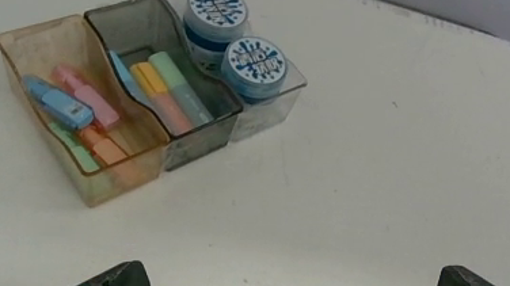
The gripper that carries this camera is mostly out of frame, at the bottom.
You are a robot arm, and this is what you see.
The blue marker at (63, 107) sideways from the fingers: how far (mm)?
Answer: 225mm to the left
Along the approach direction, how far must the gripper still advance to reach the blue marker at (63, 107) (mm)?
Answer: 303mm
